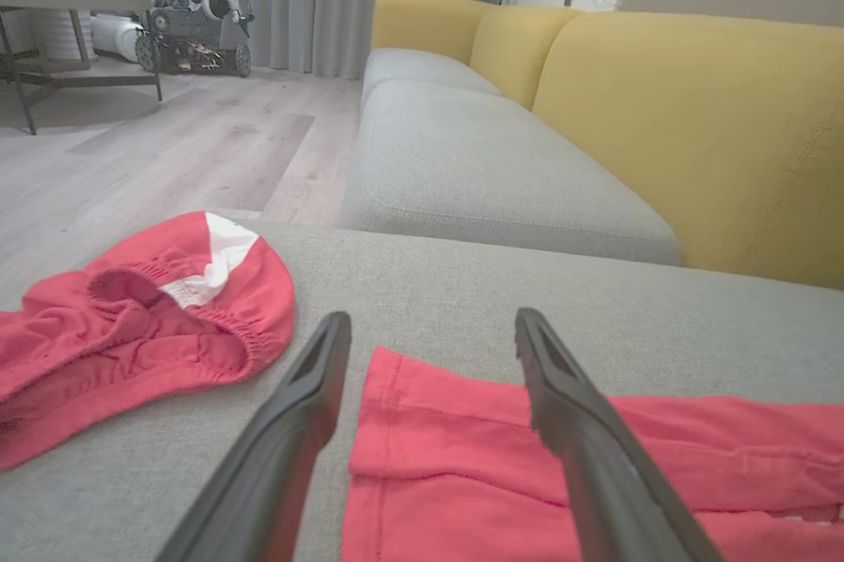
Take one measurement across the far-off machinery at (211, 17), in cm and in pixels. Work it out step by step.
Actual size ≈ 68.1 cm
Endpoints: (141, 17), (253, 17)
Apparent size = 253 - 141 = 112 px
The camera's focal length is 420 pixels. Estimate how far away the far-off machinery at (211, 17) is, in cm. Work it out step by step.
Distance = focal length * actual size / apparent size = 420 * 68.1 / 112 = 255.4 cm
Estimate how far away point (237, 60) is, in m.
2.807
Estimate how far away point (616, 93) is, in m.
1.020
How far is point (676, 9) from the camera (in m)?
1.284
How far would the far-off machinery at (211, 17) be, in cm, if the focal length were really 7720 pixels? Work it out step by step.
Distance = focal length * actual size / apparent size = 7720 * 68.1 / 112 = 4694.0 cm
